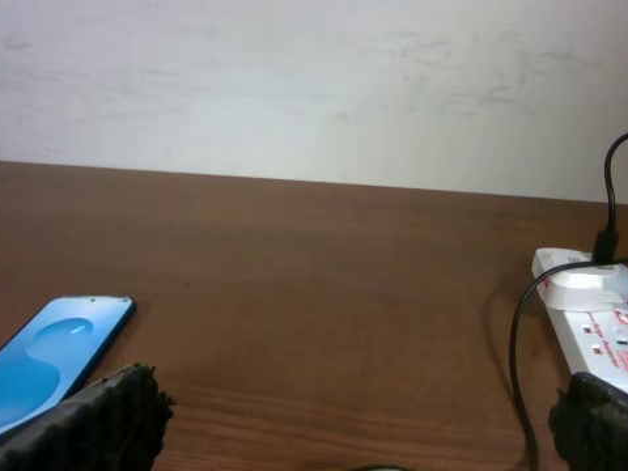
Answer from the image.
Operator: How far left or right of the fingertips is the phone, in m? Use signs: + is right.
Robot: -0.233
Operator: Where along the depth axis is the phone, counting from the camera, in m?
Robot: 0.298
